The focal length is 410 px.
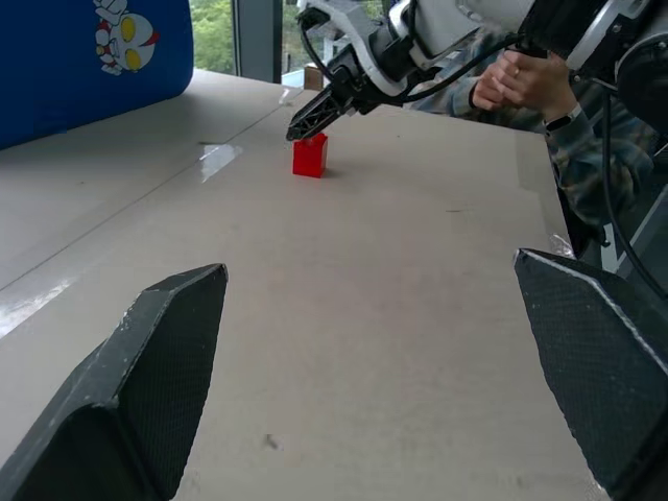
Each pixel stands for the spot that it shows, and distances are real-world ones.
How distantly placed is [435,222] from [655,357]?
0.310m

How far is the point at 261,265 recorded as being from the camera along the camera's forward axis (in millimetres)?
295

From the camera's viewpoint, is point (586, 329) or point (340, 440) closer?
point (586, 329)

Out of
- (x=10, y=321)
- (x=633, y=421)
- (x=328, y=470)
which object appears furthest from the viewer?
(x=10, y=321)

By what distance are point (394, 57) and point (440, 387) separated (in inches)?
10.50

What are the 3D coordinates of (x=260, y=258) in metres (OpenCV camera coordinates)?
(-0.054, 0.004, 0.302)

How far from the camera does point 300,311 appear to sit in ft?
0.857

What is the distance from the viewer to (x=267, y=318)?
25.3 centimetres

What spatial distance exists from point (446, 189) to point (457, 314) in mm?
180

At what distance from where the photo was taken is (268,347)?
9.29 inches

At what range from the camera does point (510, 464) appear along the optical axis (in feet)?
0.627

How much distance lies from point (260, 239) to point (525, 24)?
247 millimetres

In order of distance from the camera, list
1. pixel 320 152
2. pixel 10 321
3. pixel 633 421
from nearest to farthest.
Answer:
pixel 633 421
pixel 10 321
pixel 320 152

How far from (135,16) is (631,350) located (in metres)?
0.538

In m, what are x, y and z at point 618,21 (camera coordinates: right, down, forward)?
(0.184, -0.150, 0.263)

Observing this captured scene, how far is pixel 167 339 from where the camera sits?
0.070m

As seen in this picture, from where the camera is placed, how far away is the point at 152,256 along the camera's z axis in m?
0.296

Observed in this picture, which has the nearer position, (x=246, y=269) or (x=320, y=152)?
(x=246, y=269)

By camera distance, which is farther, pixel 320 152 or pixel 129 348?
pixel 320 152

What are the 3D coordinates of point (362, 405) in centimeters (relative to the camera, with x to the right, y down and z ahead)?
(1.5, 7.9, 21.1)

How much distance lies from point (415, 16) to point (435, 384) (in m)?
0.281

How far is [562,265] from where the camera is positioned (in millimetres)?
83

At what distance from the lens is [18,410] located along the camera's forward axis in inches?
7.72
